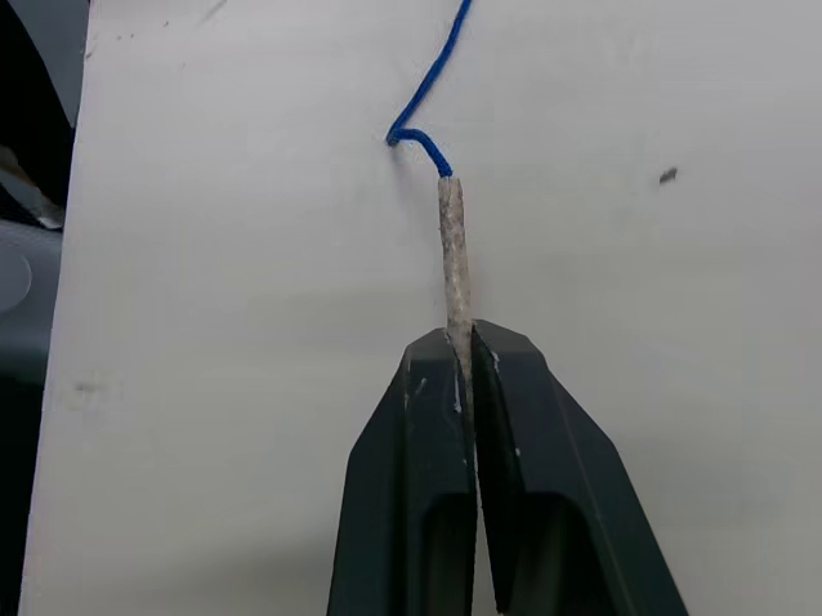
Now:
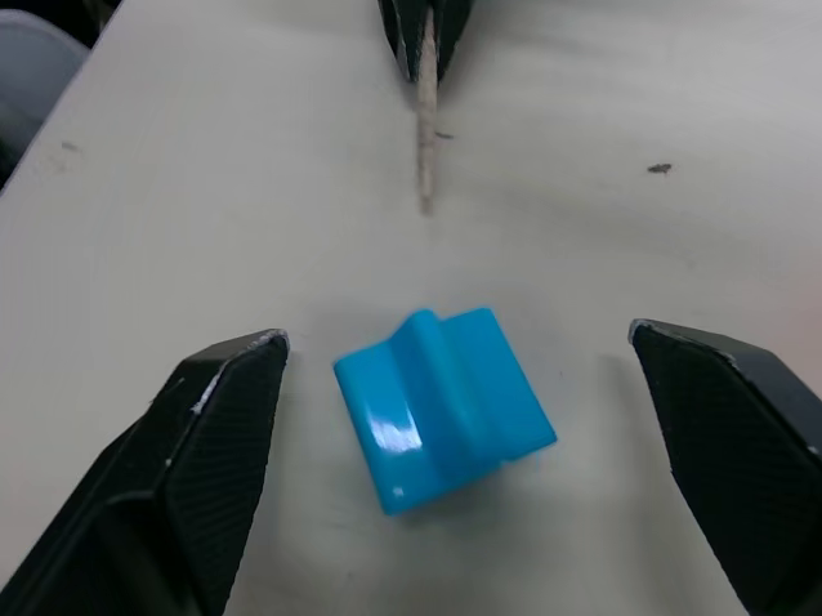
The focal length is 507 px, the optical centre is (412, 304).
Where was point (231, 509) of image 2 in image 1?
on the gripper
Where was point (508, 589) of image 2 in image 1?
out of view
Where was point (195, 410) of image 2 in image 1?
on the gripper
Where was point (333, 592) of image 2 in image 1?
out of view
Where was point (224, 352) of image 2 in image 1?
on the gripper
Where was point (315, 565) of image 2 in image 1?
out of view
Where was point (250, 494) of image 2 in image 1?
on the gripper
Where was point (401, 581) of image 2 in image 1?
out of view
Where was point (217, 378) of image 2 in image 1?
on the gripper
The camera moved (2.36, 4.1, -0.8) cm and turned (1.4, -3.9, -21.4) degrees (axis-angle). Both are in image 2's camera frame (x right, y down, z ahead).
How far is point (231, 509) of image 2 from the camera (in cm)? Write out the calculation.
Match in image 1: it moves with the camera, so can't triangulate
Estimated depth ≈ 7.1 cm
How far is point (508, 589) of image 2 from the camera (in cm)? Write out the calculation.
Match in image 1: out of view, so can't triangulate
Estimated depth ≈ 9.4 cm
